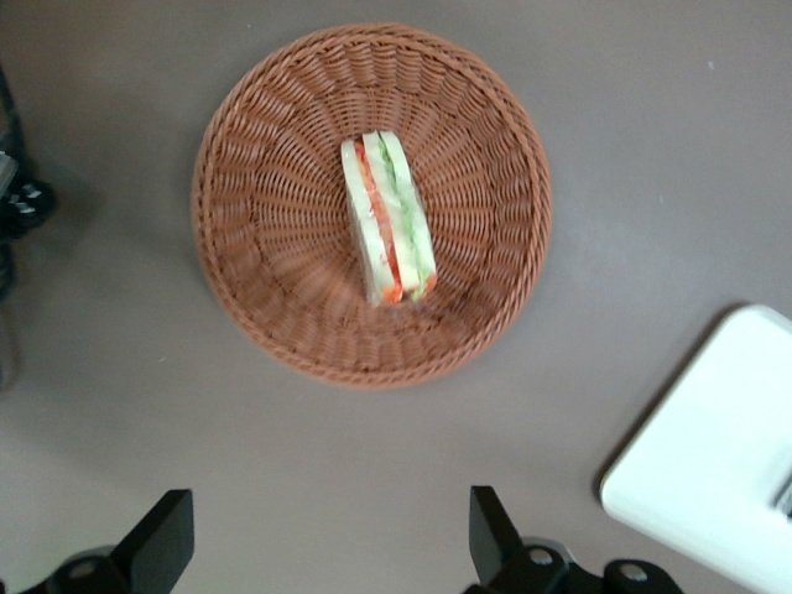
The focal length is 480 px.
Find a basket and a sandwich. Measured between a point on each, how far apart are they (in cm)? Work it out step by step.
Basket: at (274, 248), depth ≈ 43.8 cm
Sandwich: at (390, 219), depth ≈ 34.9 cm
Offset across the image ≈ 10.8 cm
Depth offset = 43.8 − 34.9 = 8.9 cm
Straight-line distance = √(offset across the image² + depth offset²) = √(10.8² + 8.9²) = 14.0 cm
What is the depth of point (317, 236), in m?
0.436
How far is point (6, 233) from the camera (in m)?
0.411
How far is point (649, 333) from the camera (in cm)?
48.1
